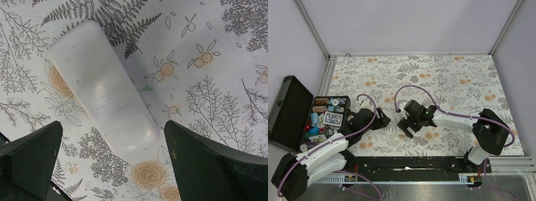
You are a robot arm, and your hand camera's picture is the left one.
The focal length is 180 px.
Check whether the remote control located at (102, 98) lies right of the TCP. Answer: no
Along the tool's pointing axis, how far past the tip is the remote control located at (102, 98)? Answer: ~0.031 meters
